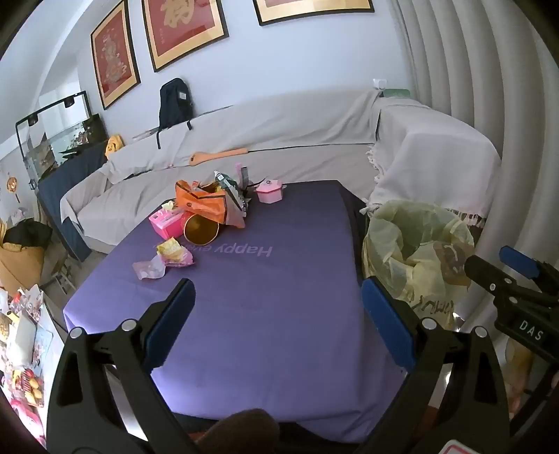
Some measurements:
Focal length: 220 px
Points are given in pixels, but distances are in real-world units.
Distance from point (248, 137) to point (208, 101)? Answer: 53.6 centimetres.
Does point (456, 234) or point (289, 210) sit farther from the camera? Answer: Point (289, 210).
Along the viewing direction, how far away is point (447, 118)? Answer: 44.4 centimetres.
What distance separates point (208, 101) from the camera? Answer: 128.0 centimetres.
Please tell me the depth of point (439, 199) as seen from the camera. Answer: 42.6 centimetres.
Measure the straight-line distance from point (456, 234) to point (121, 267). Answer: 71.2 centimetres.
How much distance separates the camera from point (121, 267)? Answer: 38.9 centimetres.
